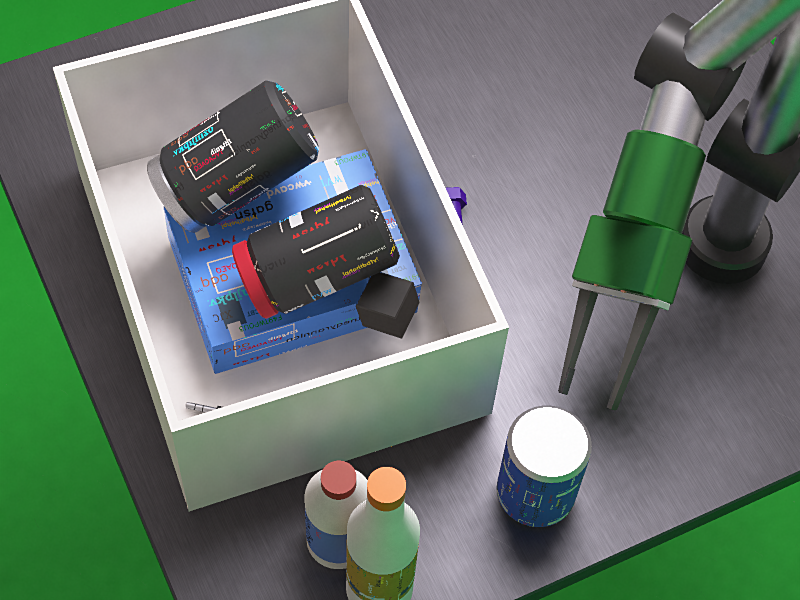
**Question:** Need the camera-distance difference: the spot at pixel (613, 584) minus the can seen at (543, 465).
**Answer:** Looks like 1.05m.

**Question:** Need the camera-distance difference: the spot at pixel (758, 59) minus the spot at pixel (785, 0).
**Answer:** Looks like 0.45m.

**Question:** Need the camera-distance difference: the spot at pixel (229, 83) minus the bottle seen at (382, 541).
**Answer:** Looks like 0.32m.

